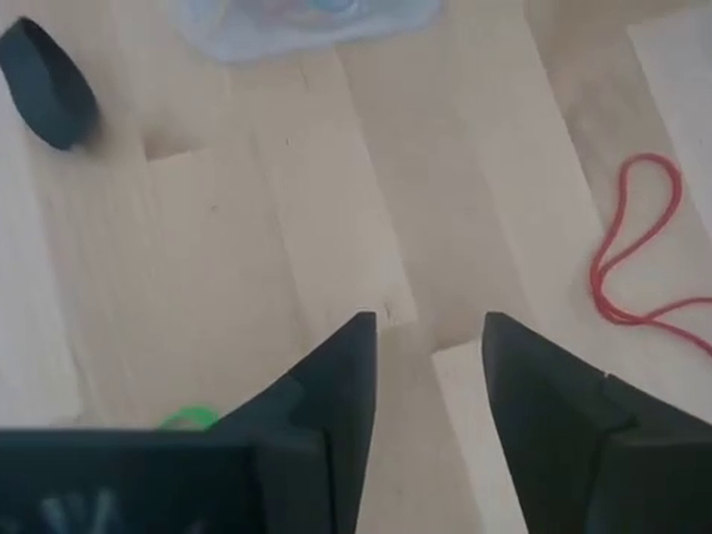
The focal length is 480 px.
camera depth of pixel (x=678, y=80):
0.23 m
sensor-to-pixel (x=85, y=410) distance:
0.19 m
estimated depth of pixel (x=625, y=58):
0.23 m
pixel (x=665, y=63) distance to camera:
0.23 m
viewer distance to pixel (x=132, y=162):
0.21 m
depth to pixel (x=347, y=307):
0.20 m
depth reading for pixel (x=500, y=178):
0.22 m
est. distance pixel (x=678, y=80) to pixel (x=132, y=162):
0.26 m
